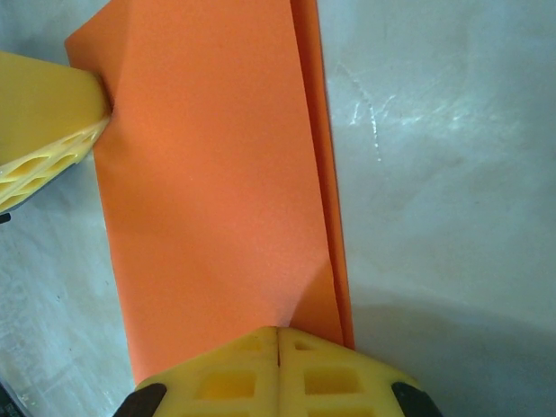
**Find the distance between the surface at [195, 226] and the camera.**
roughly 10.3 cm

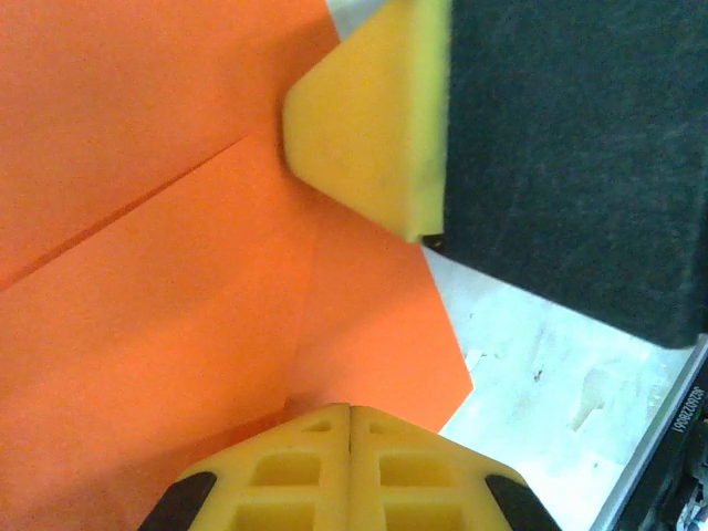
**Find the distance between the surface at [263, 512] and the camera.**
roughly 6.0 cm

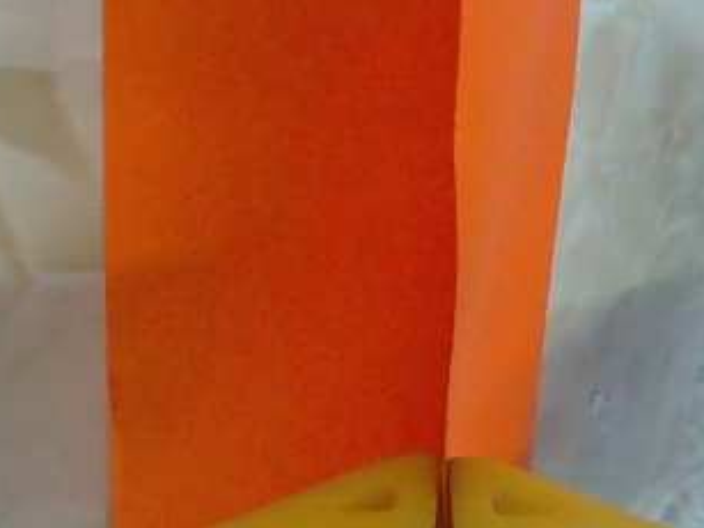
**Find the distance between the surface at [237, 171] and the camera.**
roughly 10.3 cm

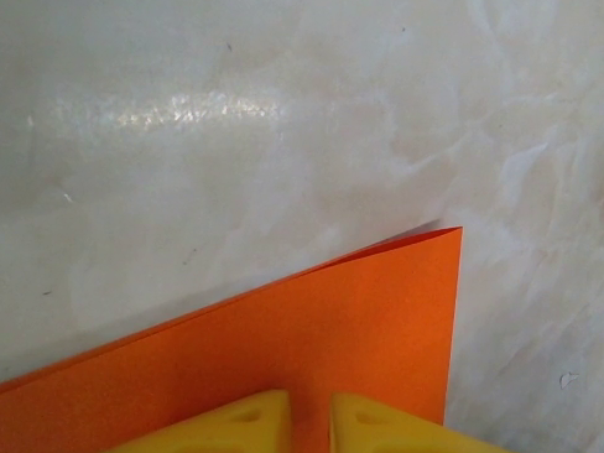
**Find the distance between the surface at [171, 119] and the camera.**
roughly 6.7 cm

